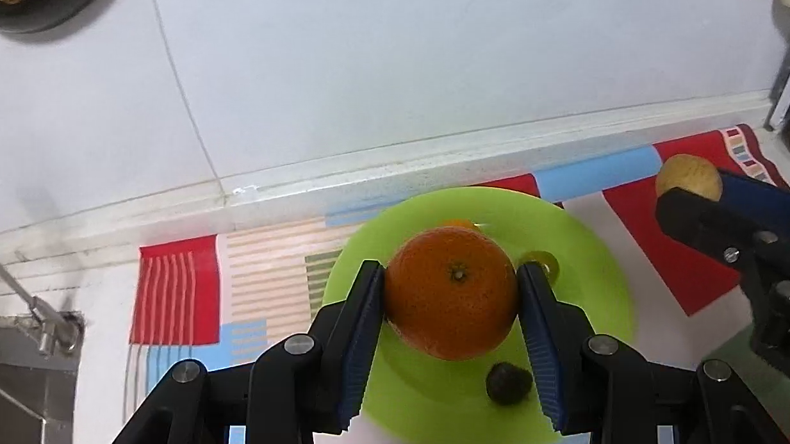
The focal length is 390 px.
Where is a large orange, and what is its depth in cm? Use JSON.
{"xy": [449, 284], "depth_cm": 10.1}
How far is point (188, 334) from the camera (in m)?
0.23
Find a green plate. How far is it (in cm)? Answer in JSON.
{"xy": [431, 402], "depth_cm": 20.6}
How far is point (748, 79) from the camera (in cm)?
40.1
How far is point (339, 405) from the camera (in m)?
0.07
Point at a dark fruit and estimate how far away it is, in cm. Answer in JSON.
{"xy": [510, 382], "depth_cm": 20.2}
